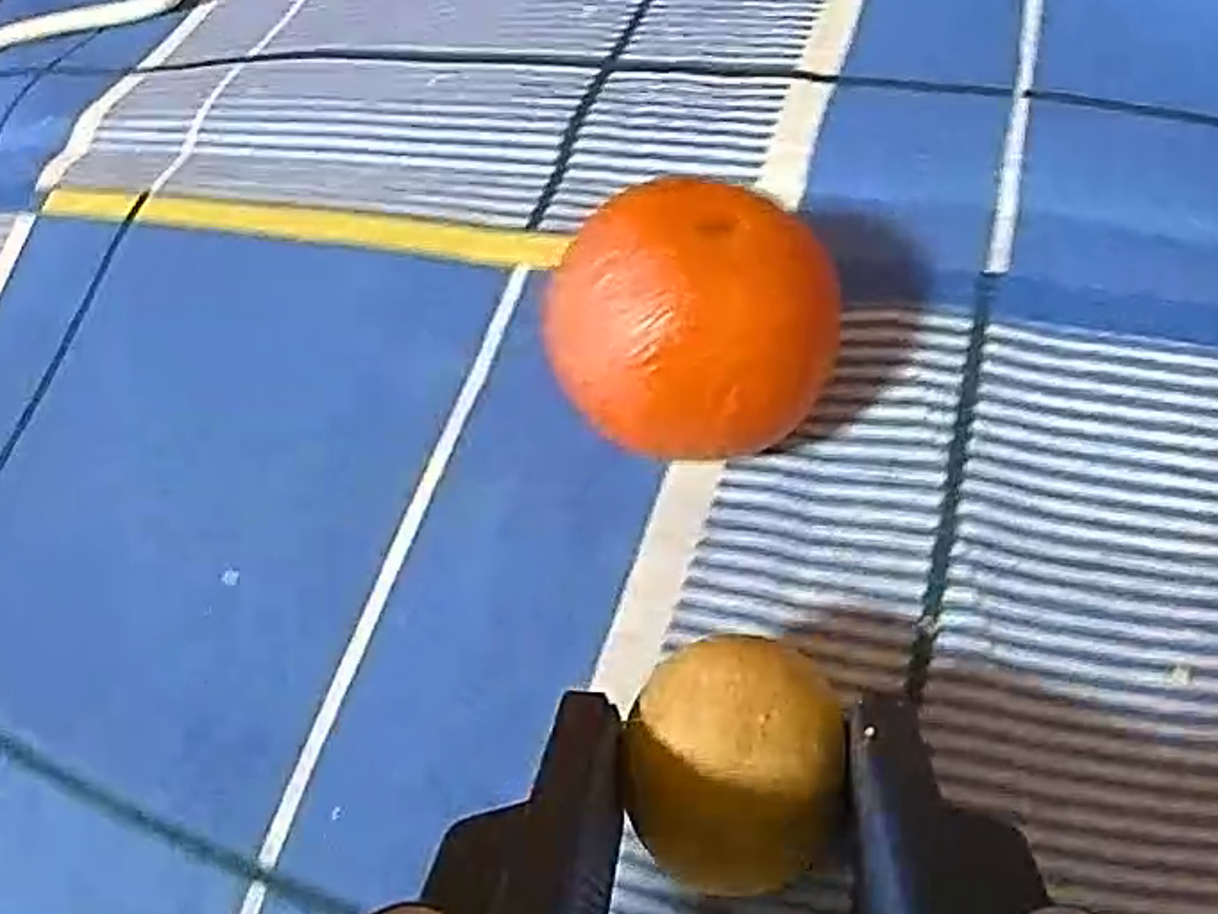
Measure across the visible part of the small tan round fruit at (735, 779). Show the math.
Real size ≈ 2.9 cm
Edges: (735, 635), (735, 897)
Size in the image = 897 - 635 = 262 px
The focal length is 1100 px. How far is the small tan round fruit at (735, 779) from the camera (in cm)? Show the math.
Depth = focal length × real size / size in the image = 1100 × 2.9 / 262 = 12.2 cm
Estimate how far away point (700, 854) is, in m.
0.11
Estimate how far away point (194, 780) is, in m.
0.14
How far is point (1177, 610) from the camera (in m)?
0.13
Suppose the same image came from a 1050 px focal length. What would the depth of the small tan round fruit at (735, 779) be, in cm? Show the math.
Depth = focal length × real size / size in the image = 1050 × 2.9 / 262 = 11.6 cm
